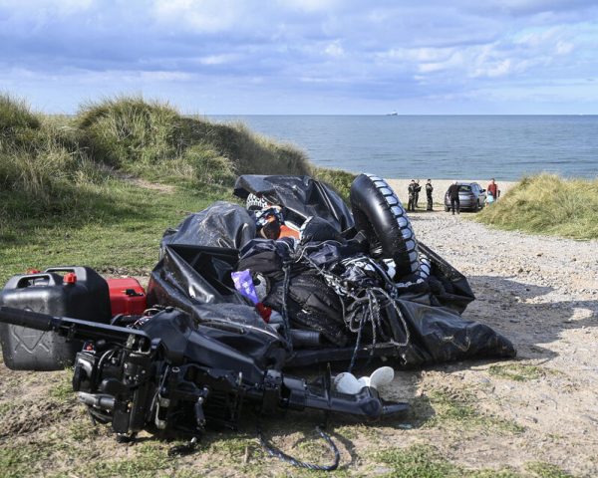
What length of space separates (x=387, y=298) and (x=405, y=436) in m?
1.36

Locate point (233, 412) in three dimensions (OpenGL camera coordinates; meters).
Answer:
(-0.37, -0.98, -3.83)

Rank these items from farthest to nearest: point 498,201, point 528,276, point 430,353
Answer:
point 498,201, point 528,276, point 430,353

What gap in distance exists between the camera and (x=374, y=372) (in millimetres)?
4504

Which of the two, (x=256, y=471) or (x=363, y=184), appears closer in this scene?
(x=256, y=471)

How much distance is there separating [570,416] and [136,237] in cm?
783

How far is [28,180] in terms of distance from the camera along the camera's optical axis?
13.0m

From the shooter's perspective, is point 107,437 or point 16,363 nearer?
point 107,437

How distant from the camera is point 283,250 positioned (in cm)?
574

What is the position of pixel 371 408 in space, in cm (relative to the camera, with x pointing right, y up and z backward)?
(42, -99, -398)

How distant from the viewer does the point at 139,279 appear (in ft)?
25.1

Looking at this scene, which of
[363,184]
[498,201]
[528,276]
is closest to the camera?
[363,184]

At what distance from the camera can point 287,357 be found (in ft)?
15.5

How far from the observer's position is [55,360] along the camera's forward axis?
466 cm

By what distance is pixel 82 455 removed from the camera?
356 centimetres

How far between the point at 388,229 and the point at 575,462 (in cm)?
289

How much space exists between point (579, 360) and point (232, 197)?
12.6m

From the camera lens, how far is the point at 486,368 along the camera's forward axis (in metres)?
5.08

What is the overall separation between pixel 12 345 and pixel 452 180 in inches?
2033

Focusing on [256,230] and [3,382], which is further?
[256,230]

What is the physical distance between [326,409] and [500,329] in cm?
303

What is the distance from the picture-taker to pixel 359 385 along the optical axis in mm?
4422

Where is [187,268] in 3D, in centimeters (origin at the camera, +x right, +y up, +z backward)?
(-88, -23, -542)
